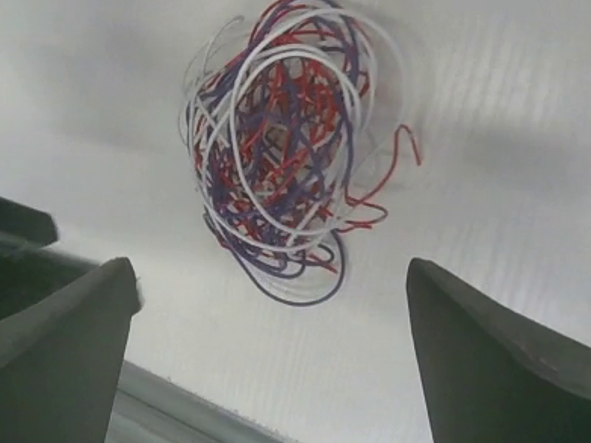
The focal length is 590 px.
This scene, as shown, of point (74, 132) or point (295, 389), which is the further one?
point (74, 132)

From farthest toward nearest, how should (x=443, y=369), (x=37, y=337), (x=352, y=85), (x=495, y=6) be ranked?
(x=352, y=85) > (x=495, y=6) > (x=443, y=369) > (x=37, y=337)

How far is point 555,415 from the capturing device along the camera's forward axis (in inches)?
2.95

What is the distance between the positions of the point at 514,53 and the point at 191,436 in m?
0.260

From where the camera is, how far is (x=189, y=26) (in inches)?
11.35

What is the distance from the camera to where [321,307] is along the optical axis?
28.5 cm

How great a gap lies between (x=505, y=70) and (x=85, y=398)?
0.195m

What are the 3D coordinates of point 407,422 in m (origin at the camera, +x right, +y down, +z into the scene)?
(0.052, 0.093, 0.276)

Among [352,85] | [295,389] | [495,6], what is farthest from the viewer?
[295,389]

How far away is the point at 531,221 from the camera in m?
0.238

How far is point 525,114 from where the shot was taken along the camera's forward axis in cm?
23.2

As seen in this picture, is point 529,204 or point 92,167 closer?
point 529,204

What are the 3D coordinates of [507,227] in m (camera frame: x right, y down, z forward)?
(0.086, 0.002, 0.243)

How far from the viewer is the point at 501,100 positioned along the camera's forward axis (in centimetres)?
23.5

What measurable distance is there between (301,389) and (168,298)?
0.088m

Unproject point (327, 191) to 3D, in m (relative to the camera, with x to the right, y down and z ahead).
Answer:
(0.014, -0.014, 0.272)

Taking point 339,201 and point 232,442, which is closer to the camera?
point 339,201

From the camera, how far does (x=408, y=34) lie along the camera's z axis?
24.6 cm

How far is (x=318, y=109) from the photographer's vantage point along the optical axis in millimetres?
265

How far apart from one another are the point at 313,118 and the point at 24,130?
0.629ft

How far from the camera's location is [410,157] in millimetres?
254

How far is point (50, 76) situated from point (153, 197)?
0.097 meters
